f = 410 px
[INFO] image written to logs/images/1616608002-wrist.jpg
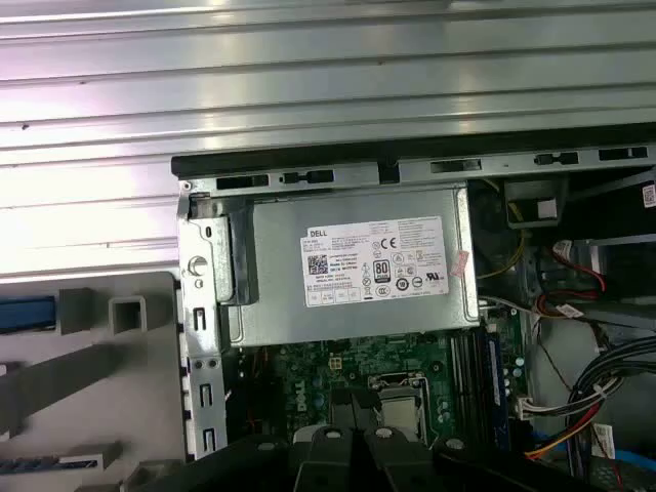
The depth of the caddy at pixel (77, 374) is 12.4 inches.
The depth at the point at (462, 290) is 8.7 inches.
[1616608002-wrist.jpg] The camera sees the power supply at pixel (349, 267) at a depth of 8.6 inches.
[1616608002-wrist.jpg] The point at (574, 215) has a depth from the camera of 11.9 inches.
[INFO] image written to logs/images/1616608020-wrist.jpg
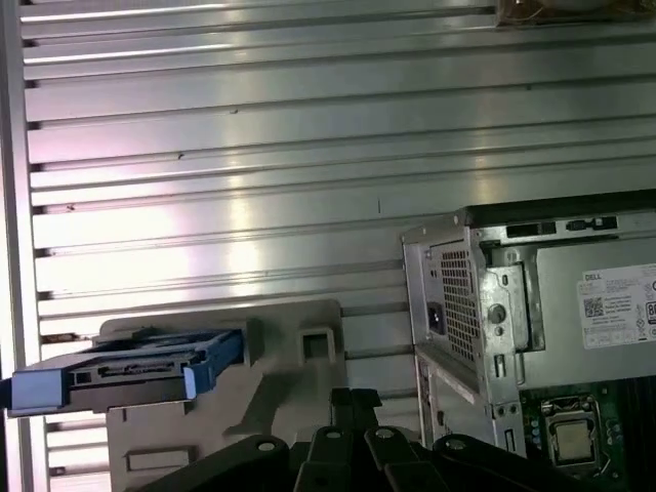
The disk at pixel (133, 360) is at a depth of 9.2 inches.
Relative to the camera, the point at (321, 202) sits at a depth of 15.0 inches.
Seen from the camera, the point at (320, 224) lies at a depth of 15.0 inches.
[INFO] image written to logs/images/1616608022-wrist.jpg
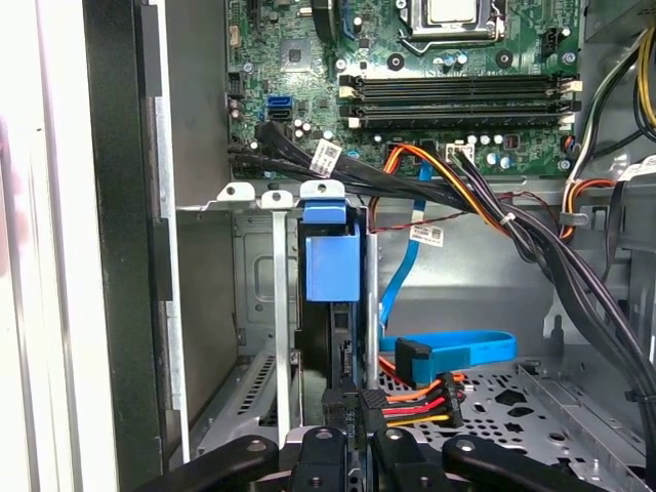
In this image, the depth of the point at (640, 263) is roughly 11.2 inches.
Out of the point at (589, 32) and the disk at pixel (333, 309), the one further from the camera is the point at (589, 32).
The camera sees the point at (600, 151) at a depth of 11.4 inches.
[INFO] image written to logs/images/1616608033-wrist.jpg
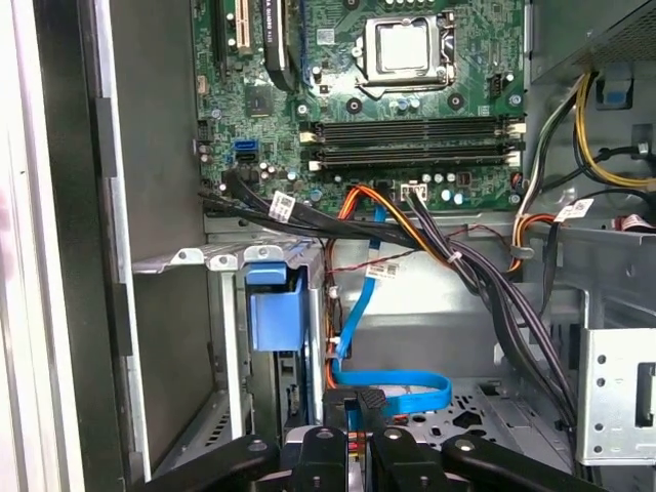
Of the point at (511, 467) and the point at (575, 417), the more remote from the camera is the point at (575, 417).
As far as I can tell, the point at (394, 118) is 12.0 inches from the camera.
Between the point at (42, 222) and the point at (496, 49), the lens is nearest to the point at (496, 49).
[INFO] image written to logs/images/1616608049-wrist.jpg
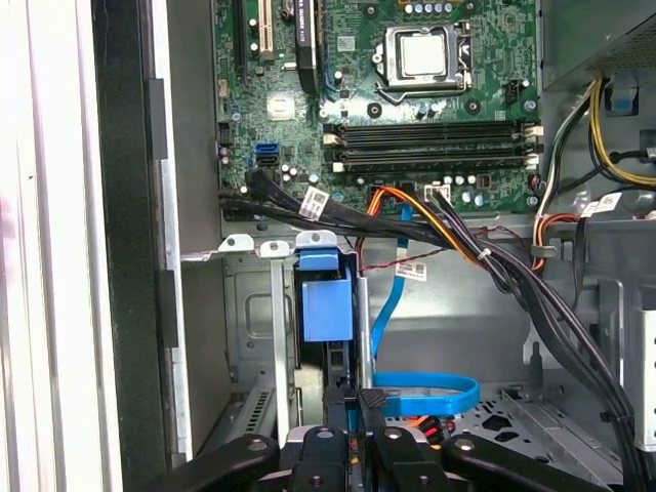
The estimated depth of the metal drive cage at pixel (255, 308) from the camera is 13.1 inches.
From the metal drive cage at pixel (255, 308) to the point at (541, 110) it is 10.9 inches.
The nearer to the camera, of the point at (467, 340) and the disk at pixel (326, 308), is the disk at pixel (326, 308).
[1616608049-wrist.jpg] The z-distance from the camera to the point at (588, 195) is 12.5 inches.
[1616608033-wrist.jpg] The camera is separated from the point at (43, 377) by 14.3 inches.
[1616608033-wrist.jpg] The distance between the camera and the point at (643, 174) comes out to 12.0 inches.
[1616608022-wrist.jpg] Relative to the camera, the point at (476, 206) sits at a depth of 9.5 inches.
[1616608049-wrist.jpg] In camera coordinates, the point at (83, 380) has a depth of 13.4 inches.
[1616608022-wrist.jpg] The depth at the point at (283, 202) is 6.3 inches.
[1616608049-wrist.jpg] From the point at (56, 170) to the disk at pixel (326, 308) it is 11.4 inches.
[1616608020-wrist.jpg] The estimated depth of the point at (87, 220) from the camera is 14.8 inches.
